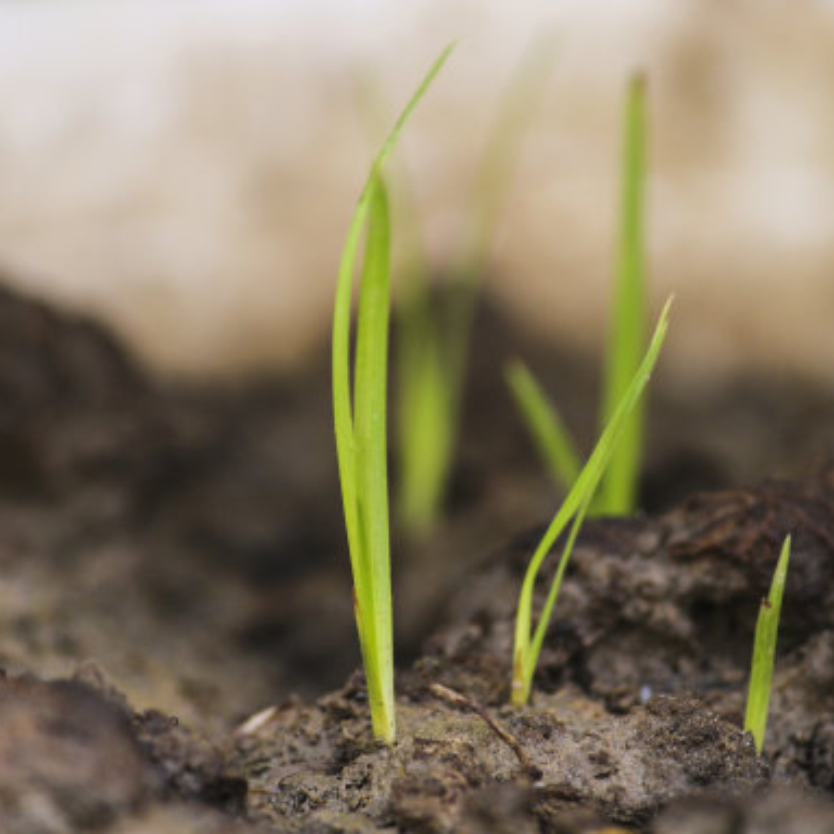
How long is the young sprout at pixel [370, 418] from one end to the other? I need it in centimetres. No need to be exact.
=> 5
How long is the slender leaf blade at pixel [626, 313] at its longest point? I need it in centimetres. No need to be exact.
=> 4
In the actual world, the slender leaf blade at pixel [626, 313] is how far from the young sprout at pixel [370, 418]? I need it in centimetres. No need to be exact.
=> 4
